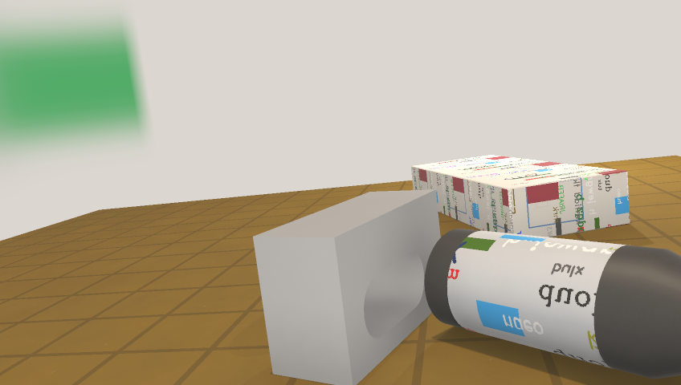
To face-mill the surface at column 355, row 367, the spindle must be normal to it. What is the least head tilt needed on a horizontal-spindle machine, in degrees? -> 0
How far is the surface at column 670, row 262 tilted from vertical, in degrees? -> 64
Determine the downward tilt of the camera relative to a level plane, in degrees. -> 8
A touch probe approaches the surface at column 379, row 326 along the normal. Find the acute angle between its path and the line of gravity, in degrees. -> 0
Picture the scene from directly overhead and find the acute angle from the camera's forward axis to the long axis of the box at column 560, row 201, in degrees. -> 9
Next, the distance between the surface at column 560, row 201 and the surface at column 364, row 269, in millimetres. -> 262
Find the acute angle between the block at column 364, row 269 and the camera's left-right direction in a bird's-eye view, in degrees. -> 59
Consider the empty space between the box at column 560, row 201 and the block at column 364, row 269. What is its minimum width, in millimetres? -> 133
